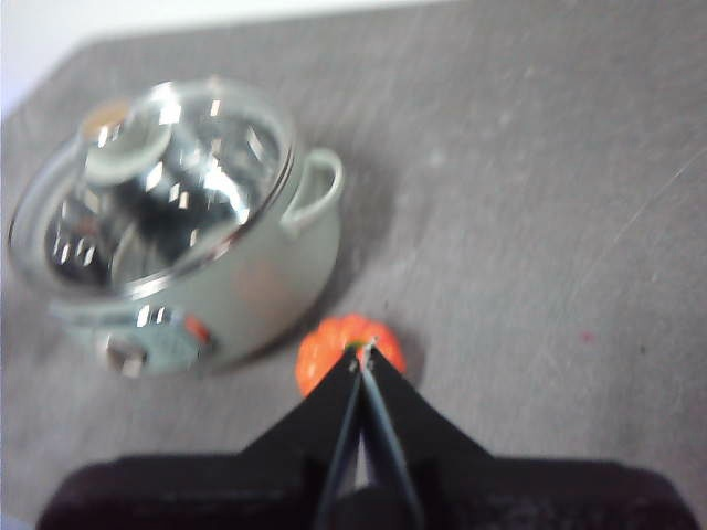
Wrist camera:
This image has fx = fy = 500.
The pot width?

211 millimetres wide.

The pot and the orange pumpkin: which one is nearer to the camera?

The orange pumpkin, I think.

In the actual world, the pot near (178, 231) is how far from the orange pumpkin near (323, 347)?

Best guess: 231 millimetres.

